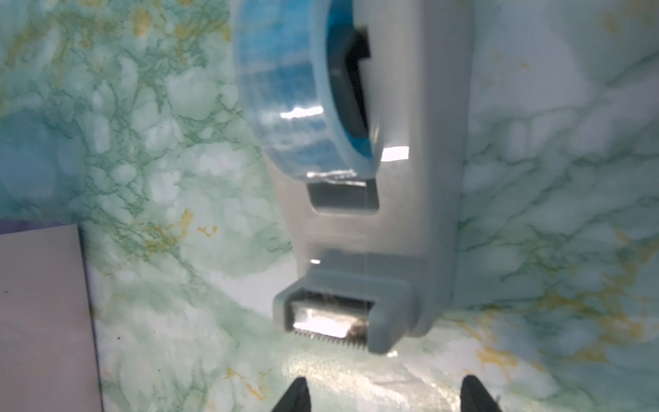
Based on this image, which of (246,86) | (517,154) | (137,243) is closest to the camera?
(246,86)

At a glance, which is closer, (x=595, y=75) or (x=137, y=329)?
(x=595, y=75)

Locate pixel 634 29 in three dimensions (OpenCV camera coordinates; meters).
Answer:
(0.085, -0.047, 0.073)

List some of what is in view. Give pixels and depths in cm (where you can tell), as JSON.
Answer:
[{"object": "paper", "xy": [4, 355]}, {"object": "grey tape dispenser", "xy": [414, 191], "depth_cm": 7.5}]

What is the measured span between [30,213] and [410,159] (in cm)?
30.8

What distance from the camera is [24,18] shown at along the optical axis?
0.25m

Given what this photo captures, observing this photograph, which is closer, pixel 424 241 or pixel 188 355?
pixel 424 241

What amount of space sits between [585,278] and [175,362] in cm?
21.1

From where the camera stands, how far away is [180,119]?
0.575 ft

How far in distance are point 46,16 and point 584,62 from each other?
0.993 ft

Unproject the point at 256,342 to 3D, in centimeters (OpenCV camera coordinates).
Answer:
(-3.4, 6.4, 15.8)

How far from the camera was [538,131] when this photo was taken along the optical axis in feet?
0.28

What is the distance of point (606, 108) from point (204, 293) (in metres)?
0.19

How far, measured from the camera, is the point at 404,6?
0.198 ft

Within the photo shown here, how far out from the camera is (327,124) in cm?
6.0

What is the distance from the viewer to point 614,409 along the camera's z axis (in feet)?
0.26

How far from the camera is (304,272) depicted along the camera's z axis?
0.11 meters

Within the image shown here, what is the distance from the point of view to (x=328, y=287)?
0.297ft
